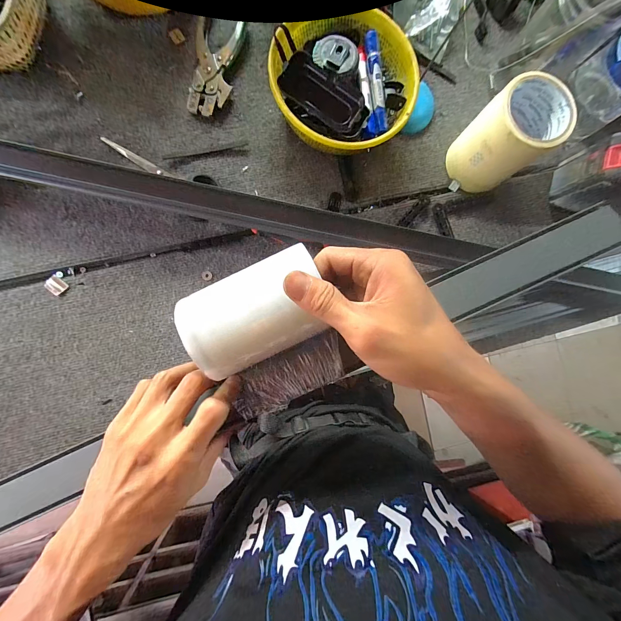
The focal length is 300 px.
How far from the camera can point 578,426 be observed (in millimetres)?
1478

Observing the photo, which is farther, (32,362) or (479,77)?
(479,77)

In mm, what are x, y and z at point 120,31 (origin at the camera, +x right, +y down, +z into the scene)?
(-263, -387, 409)

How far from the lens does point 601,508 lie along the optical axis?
22.6 cm

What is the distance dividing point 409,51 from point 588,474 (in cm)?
49.1

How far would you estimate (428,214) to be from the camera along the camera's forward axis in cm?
44.6

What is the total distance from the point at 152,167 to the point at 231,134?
12.0 centimetres

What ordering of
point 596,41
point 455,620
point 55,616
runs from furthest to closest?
point 596,41, point 55,616, point 455,620

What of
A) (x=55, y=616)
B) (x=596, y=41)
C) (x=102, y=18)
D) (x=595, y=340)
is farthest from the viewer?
(x=595, y=340)

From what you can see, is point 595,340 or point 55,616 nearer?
point 55,616

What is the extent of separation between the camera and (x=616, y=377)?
1635mm

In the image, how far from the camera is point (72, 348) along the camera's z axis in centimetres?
39.9

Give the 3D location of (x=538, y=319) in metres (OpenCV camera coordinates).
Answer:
(0.356, 0.014, 0.462)

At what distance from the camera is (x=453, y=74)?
1.497ft

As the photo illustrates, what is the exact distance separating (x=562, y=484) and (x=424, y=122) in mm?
471

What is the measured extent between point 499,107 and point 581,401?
1.96 meters

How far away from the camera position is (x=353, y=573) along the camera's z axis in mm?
199

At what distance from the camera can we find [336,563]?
8.14 inches

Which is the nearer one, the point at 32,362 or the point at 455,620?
the point at 455,620

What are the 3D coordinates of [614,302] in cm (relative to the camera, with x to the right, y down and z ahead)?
(45.2, -1.2, 43.9)

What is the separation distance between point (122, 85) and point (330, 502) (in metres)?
0.58

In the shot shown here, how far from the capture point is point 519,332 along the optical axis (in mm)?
465

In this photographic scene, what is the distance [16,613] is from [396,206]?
0.55 meters
